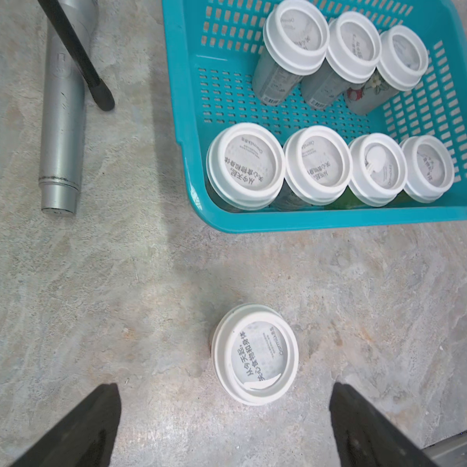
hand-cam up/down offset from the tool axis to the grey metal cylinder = 58 millimeters up
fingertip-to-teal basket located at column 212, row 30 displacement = 17 millimeters left, 154 millimeters up and 296 millimeters forward
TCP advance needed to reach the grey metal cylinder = 178 millimeters
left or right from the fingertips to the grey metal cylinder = left
